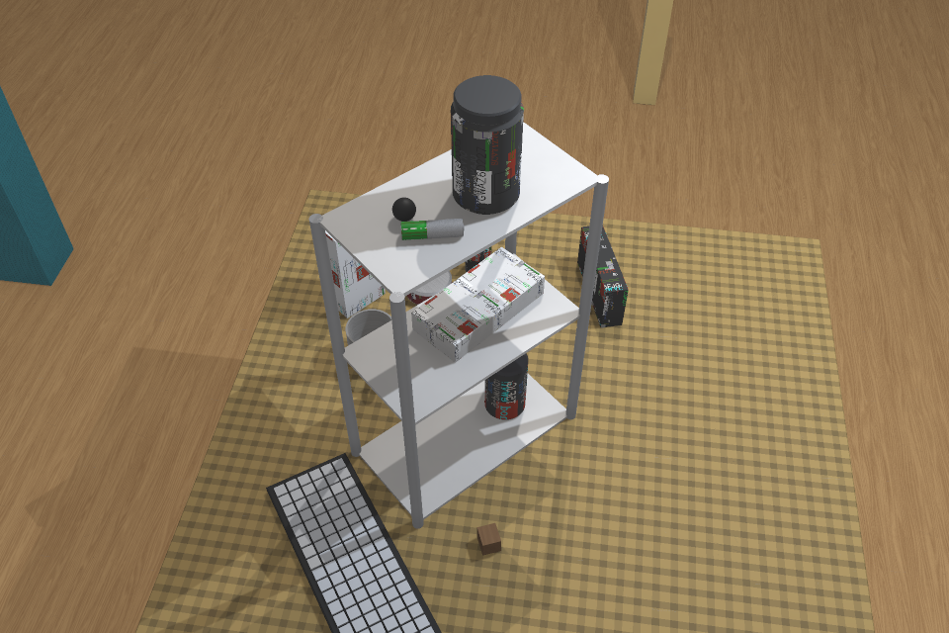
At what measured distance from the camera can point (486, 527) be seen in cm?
134.5

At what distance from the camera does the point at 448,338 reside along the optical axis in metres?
1.242

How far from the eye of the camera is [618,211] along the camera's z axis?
9.556 feet

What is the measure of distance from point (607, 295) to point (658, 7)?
69.01 inches

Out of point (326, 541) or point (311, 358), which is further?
point (311, 358)

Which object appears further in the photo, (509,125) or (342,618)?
(342,618)

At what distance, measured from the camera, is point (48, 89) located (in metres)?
3.336

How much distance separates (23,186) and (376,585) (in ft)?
5.808

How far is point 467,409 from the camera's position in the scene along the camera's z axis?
151.1cm

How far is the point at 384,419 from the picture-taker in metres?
1.505

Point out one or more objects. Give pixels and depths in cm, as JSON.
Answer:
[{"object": "block", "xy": [488, 539], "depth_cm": 133.2}, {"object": "box", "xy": [606, 282], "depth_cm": 157.8}]

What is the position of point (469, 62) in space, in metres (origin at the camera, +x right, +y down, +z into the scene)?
(-0.020, -0.936, 3.445)

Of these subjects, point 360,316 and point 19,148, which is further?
point 19,148

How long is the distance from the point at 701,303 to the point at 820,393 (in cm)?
25.9

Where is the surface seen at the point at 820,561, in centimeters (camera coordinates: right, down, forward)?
(49.8, 35.2, 134.2)

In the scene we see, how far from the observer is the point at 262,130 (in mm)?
3182

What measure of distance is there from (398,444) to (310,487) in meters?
0.152

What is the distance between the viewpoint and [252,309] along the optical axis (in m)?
2.643
